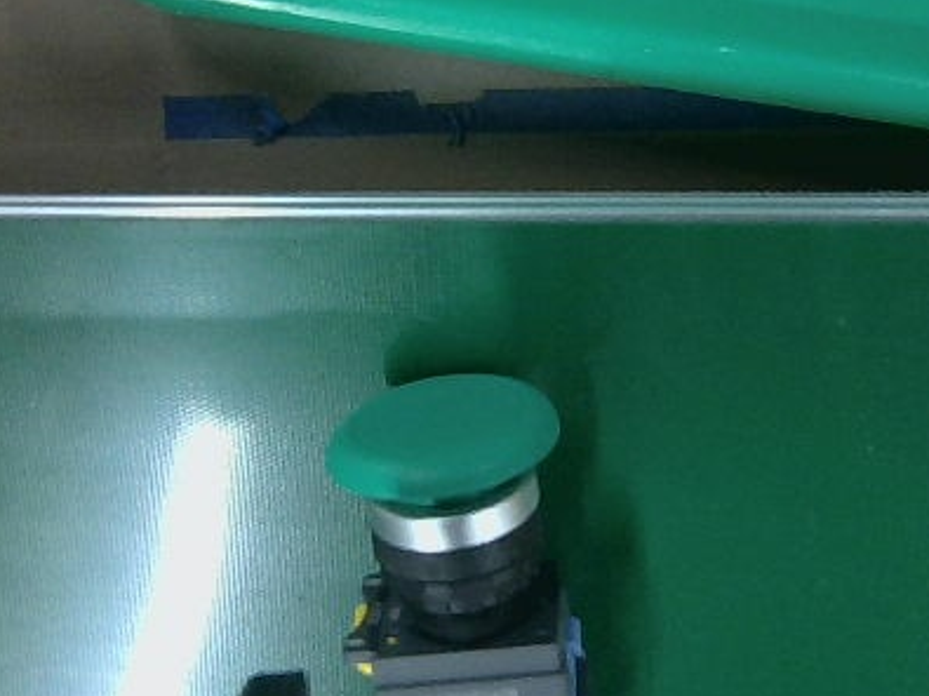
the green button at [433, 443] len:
3.9 centimetres
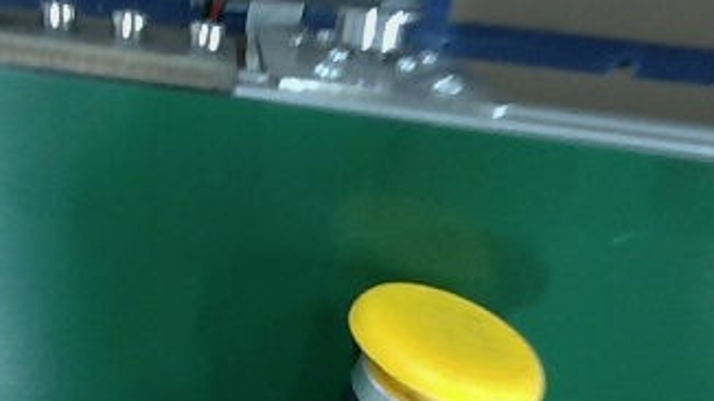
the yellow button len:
3.9 centimetres
